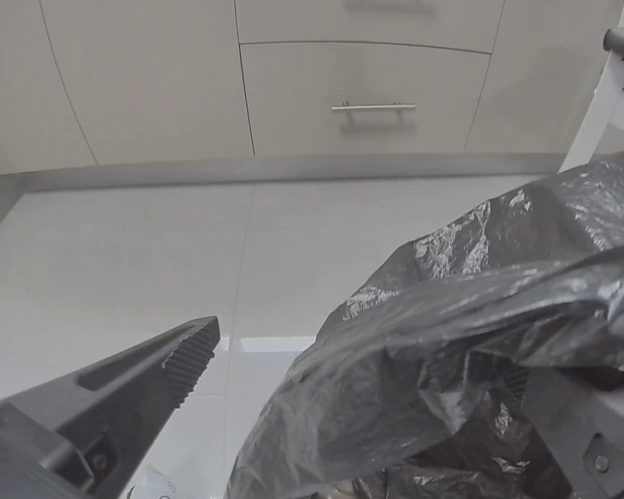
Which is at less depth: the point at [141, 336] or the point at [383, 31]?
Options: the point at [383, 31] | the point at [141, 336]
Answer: the point at [383, 31]
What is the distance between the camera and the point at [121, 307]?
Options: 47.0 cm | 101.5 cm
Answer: 47.0 cm
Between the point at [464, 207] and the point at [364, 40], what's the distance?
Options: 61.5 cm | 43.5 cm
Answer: 43.5 cm
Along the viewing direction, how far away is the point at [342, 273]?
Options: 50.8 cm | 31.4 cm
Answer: 50.8 cm
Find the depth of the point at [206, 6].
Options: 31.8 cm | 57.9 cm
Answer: 31.8 cm
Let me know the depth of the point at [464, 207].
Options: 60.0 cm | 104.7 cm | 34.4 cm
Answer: 60.0 cm
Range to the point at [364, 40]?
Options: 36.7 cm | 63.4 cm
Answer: 36.7 cm
